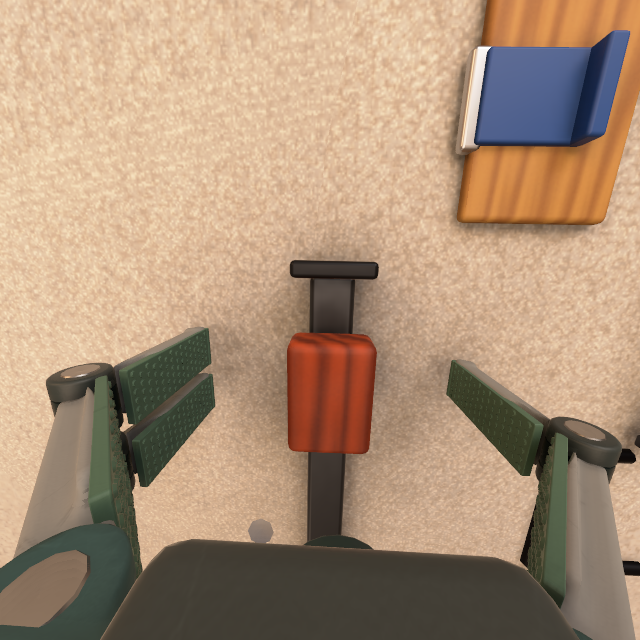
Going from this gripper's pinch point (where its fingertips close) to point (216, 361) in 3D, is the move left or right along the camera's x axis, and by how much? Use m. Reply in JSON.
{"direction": "left", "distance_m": 0.090}

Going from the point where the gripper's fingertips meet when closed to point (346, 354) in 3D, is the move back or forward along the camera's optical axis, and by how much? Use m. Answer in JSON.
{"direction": "back", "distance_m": 0.040}

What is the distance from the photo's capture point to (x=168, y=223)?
0.175 m

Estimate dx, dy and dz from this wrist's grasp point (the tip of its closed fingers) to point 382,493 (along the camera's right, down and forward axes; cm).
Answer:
(4.9, 11.7, 4.6)

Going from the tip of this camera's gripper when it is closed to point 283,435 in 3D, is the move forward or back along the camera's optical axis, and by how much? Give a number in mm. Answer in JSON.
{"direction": "forward", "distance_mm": 41}

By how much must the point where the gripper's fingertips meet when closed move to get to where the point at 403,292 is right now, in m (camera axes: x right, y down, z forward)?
(0.054, -0.057, 0.005)

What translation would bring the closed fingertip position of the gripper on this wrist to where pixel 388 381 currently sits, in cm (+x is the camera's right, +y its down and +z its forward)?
(4.8, 1.1, 2.1)

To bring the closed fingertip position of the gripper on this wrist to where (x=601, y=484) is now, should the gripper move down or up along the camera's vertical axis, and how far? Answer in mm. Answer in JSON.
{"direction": "down", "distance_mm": 17}

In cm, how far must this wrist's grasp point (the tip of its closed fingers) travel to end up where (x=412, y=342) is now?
6.8

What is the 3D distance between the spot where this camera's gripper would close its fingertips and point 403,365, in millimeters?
61

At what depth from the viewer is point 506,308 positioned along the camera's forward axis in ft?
0.581

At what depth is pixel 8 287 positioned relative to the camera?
0.190 meters

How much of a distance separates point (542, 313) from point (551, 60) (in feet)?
0.481

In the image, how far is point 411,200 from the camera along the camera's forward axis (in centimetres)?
16.3

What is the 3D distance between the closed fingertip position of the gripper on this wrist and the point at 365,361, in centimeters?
4.6

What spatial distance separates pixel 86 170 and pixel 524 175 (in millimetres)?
285

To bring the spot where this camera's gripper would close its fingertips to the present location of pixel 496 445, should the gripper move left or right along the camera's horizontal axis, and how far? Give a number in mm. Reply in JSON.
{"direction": "right", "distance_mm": 82}

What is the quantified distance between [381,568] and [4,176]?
0.296 m

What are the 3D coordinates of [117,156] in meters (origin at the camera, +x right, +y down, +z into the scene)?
(-0.137, -0.111, 0.166)

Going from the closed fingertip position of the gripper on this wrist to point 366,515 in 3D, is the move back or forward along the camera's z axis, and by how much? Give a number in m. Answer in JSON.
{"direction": "forward", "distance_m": 0.052}
